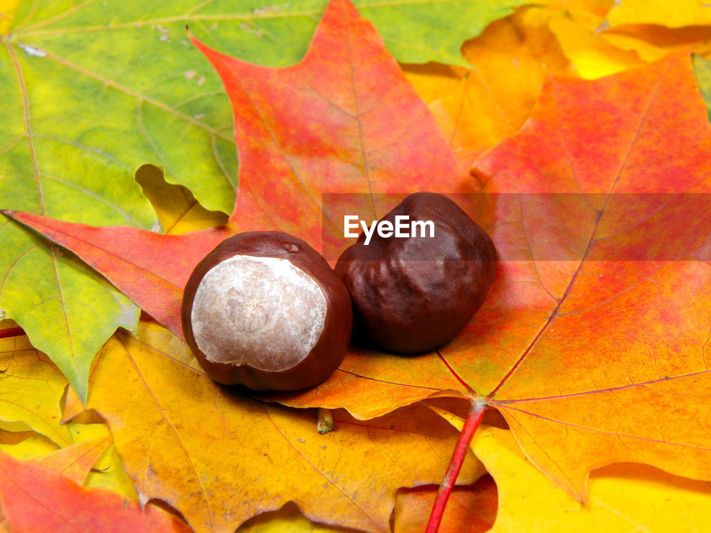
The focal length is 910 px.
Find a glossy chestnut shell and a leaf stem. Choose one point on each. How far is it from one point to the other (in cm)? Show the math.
Glossy chestnut shell: pixel (265, 309), depth ≈ 15.8 cm
Leaf stem: pixel (456, 464), depth ≈ 15.8 cm
Offset in the image plane ≈ 4.3 cm
Depth offset = 15.8 - 15.8 = 0.0 cm
Straight-line distance = √(offset in the image plane² + depth offset²) = √(4.3² + 0.0²) = 4.3 cm
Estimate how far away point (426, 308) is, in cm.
16.9
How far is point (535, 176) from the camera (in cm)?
18.8
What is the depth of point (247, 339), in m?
0.158
